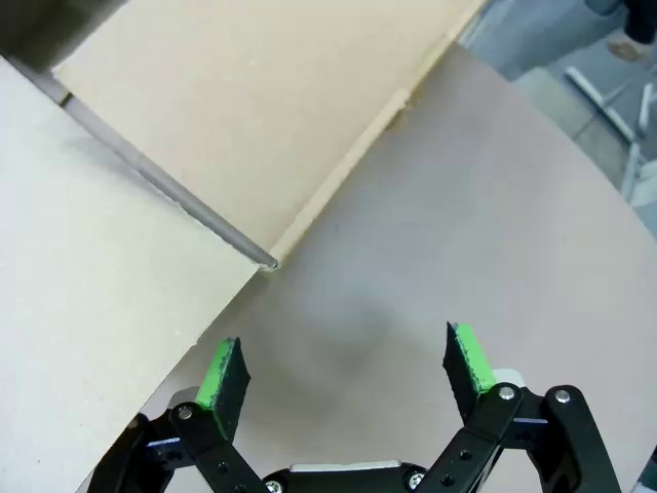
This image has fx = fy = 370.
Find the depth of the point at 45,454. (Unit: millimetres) about 87 millimetres
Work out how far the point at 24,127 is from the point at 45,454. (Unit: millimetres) about 140 millimetres
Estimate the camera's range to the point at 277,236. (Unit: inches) about 5.3 inches
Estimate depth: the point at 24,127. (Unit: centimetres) about 12.5 centimetres
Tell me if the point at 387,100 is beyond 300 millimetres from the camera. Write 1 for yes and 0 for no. 0
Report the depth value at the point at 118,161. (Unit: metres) about 0.132 metres
